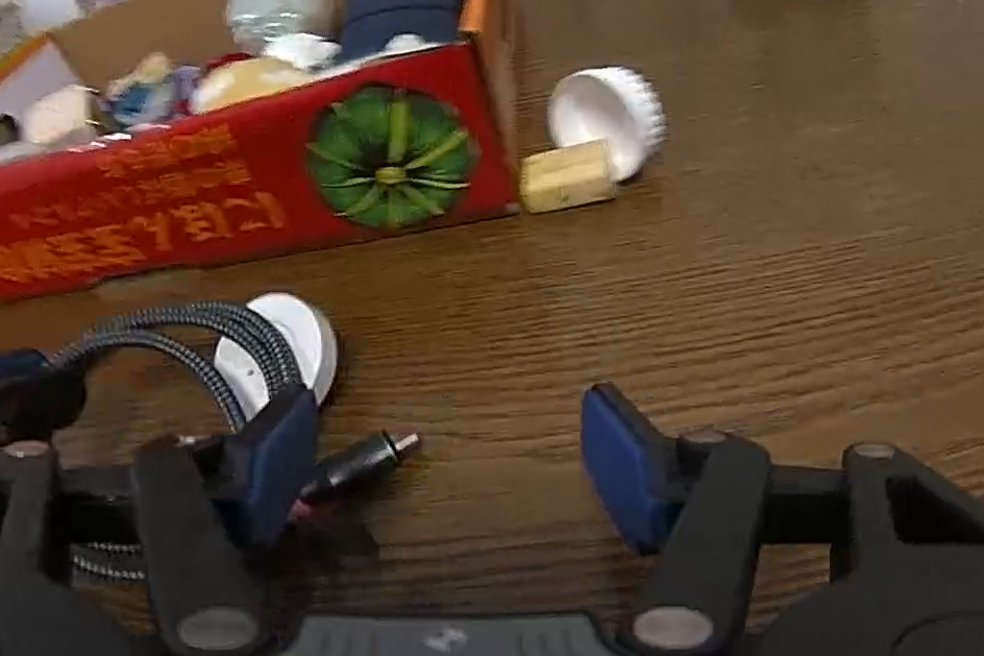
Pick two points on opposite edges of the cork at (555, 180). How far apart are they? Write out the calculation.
True size ≈ 3.3 cm
Opposite edges: (519, 188), (612, 169)
Apparent size = √((612 − 519)² + (188 − 169)²) = 95 px
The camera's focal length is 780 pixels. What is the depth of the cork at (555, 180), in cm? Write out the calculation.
Distance = focal length × true size ÷ apparent size = 780 × 3.3 ÷ 95 = 27.1 cm
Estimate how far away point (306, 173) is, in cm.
26.5
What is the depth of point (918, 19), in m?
0.32
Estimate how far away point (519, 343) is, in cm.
22.7
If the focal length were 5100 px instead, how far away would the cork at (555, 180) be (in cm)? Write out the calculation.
Distance = focal length × true size ÷ apparent size = 5100 × 3.3 ÷ 95 = 177.2 cm
